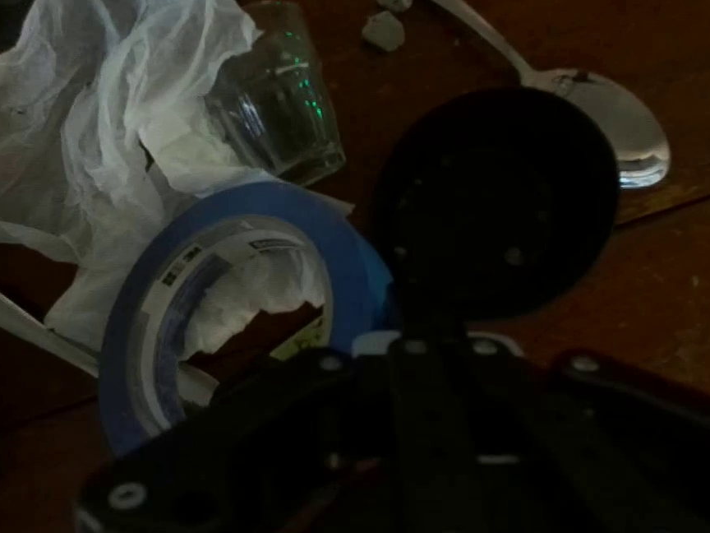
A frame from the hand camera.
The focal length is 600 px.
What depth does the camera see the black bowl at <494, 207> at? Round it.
24 cm

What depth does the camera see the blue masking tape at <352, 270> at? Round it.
17 cm

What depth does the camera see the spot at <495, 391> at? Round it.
11 cm

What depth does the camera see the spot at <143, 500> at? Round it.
8 cm

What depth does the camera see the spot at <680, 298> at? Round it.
26 cm

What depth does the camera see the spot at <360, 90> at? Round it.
26 cm

